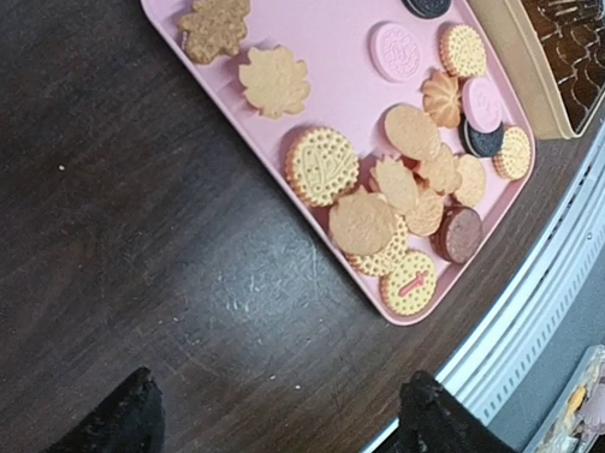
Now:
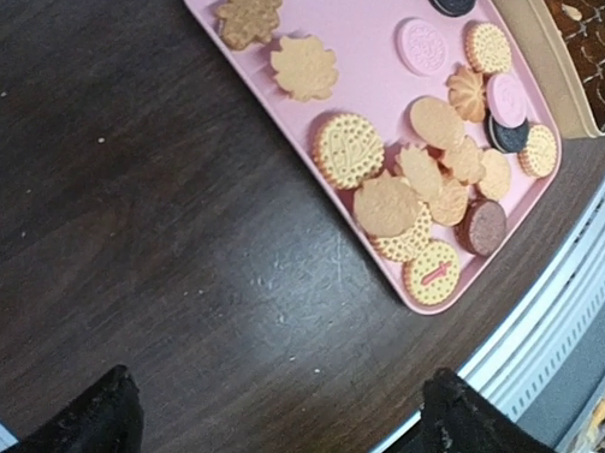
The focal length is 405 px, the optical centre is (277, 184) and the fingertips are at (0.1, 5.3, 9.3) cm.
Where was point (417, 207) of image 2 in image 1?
[394, 221]
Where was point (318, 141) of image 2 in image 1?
[290, 158]
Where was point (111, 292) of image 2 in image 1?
[84, 326]
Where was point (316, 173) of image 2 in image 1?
[289, 191]
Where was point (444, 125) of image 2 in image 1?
[420, 135]
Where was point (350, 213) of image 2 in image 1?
[325, 231]
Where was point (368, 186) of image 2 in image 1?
[344, 204]
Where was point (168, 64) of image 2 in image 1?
[129, 81]
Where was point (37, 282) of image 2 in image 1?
[6, 320]
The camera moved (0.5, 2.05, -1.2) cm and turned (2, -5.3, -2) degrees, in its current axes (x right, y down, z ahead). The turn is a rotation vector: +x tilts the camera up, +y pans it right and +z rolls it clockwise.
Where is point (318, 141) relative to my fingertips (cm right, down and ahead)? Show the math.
Same point in image 1: (290, 158)
Lens distortion: small
Without the rotation = (290, 158) rotated by (-2, 5.3, 2) degrees = (328, 173)
Parallax in y = 173 − 141 = 32 px
Pixels from centre = 173 − 184 = -11 px
Depth = (focal length × move down − pixels from centre × move ahead) ÷ parallax = (405 × 2.05 − (-11) × (-1.2)) ÷ 32 = (830.25 − 13.2) ÷ 32 = 817.05 ÷ 32 = 25.5 cm
Right of the camera = (x − centre x) × depth ÷ focal length = (318 − 277) × 25.5 ÷ 405 = 2.6 cm
Down from the camera = (y − centre y) × depth ÷ focal length = (141 − 184) × 25.5 ÷ 405 = -2.7 cm
Offset = (right, down, depth) − fingertips = (2.6, -2.7, 25.5) − (0.1, 5.3, 9.3) = (2.5, -8.0, 16.2) cm
Is that point where the fingertips would close? no
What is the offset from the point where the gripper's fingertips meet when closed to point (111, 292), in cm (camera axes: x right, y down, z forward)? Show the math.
Same point in image 1: (84, 326)
Lens distortion: too large to triangulate
Estimated depth ≈ 22.5 cm
Right of the camera ≈ -10.1 cm
Down from the camera ≈ 6.5 cm
Offset = (right, down, depth) − fingertips = (-10.1, 6.5, 22.5) − (0.1, 5.3, 9.3) = (-10.2, 1.2, 13.2) cm
Is that point where the fingertips would close? no
